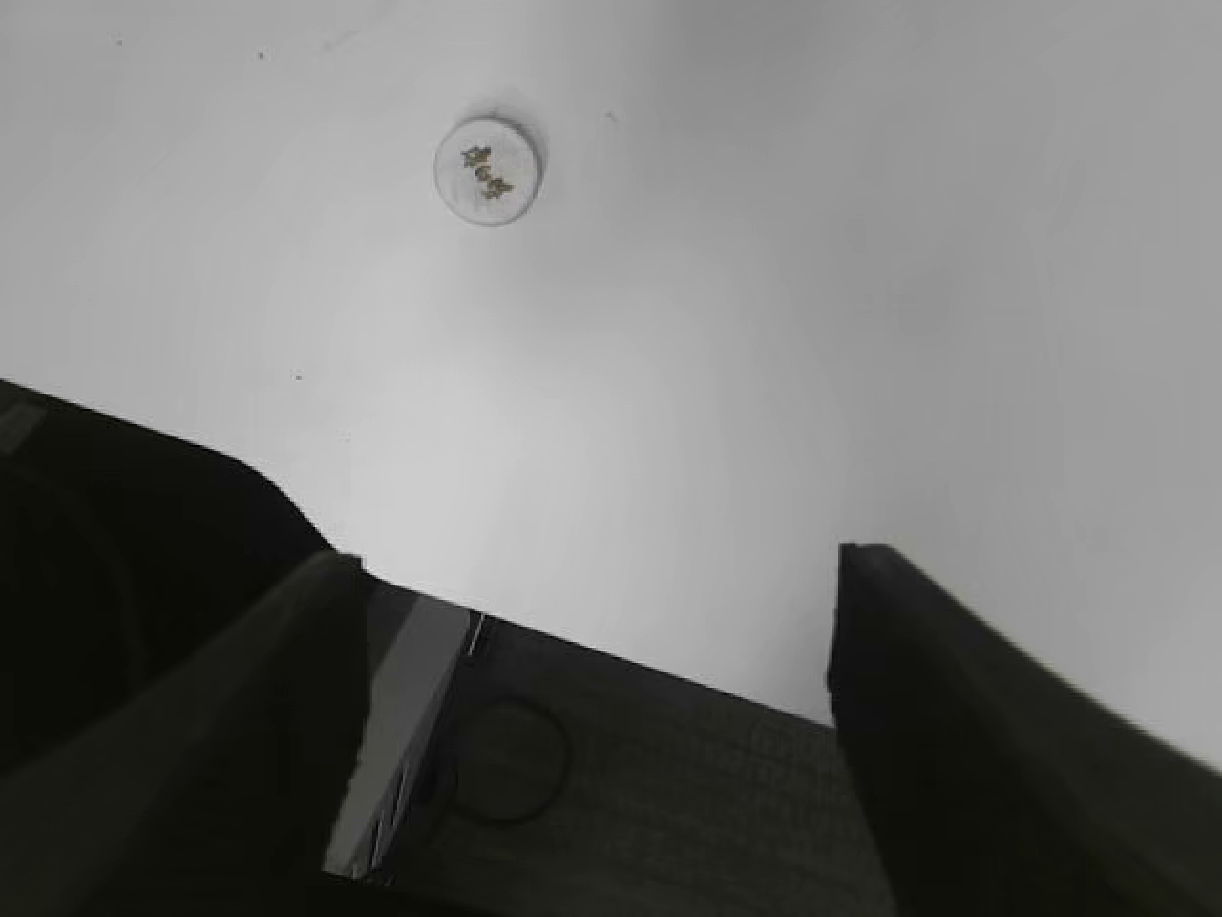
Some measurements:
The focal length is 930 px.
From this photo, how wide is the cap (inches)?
About 1.2 inches across.
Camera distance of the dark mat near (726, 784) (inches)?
Somewhere near 46.9 inches.
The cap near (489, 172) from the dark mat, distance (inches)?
Roughly 42.6 inches in a straight line.
